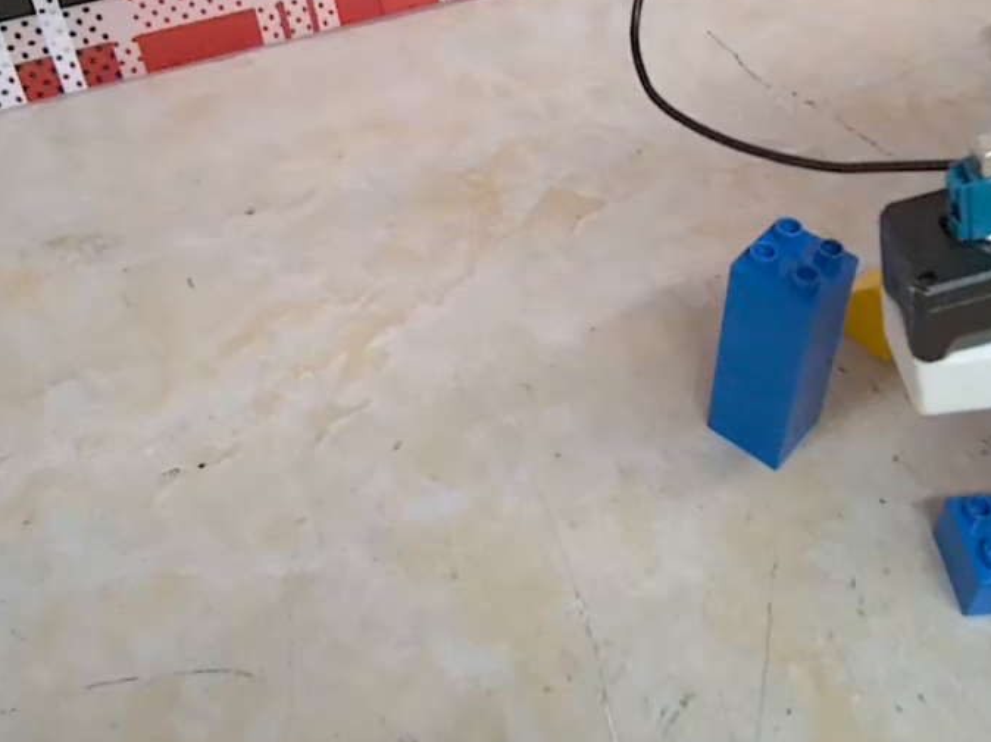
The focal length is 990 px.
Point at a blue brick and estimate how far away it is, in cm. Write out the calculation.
Pixel: (790, 281)
Edge pixels: (751, 453), (803, 228)
Size in the image = √((803 − 751)² + (453 − 228)²) = 231 px
Actual size ≈ 8.1 cm
Distance = focal length × actual size / size in the image = 990 × 8.1 / 231 = 34.7 cm
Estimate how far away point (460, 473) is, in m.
0.353
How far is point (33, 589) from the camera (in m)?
0.312
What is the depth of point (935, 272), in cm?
24.6
